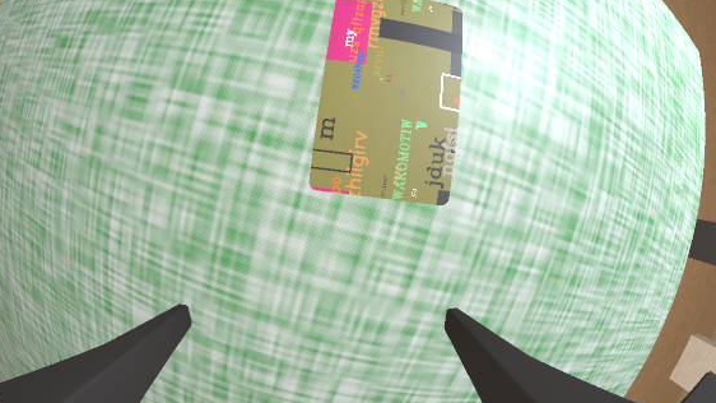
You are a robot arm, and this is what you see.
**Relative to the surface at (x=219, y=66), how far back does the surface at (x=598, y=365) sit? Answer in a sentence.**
The surface at (x=598, y=365) sits 37 millimetres further back.

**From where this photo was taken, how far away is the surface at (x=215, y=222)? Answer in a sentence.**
That's 104 millimetres.

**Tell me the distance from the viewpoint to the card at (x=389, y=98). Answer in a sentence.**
Its depth is about 103 millimetres.

